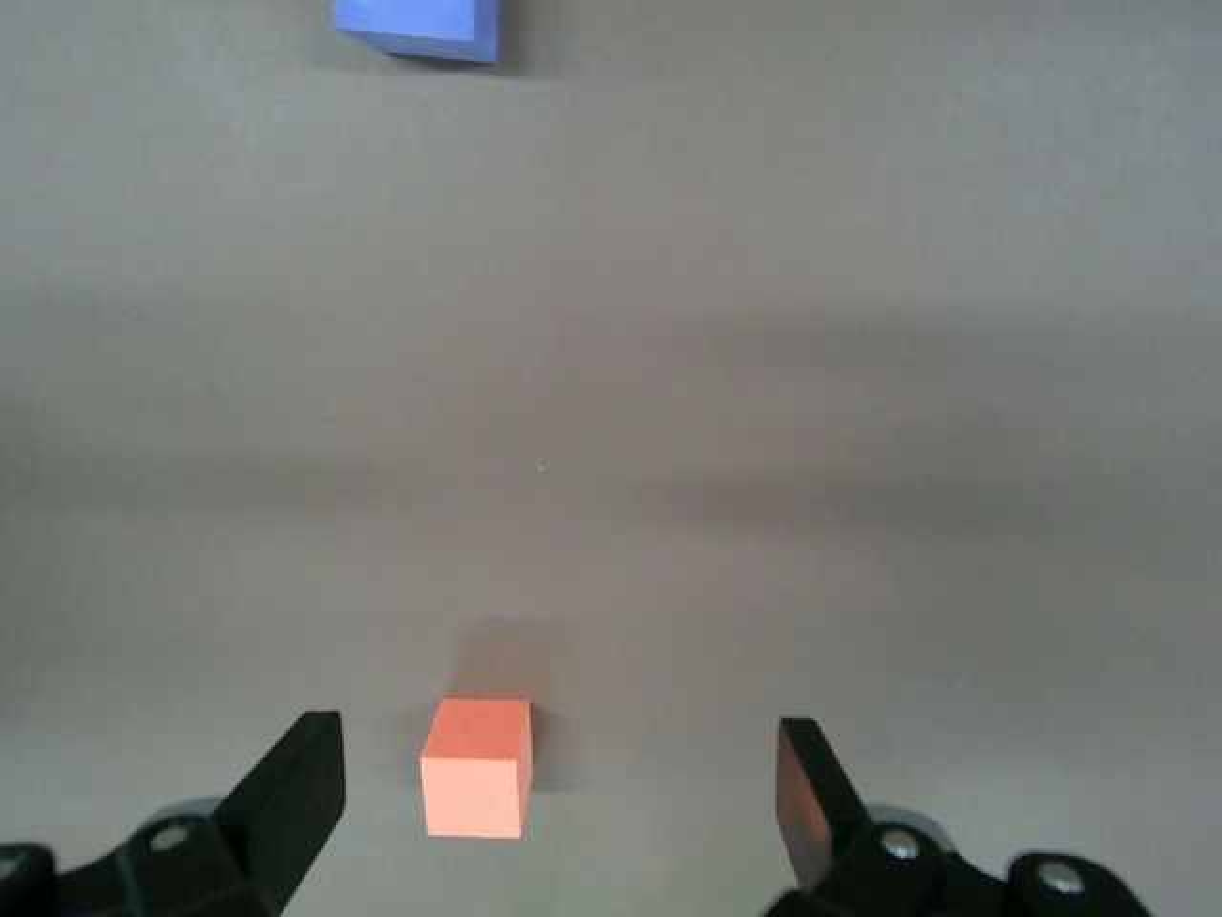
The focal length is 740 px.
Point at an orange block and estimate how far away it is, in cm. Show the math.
Pixel: (476, 768)
Endpoints: (477, 698), (477, 837)
Span in the image = 837 − 698 = 139 px
True span ≈ 8.6 cm
Distance from the camera = focal length × true span ÷ span in the image = 740 × 8.6 ÷ 139 = 45.8 cm
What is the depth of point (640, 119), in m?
0.38
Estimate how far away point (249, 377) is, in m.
0.43
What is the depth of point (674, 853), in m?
0.56
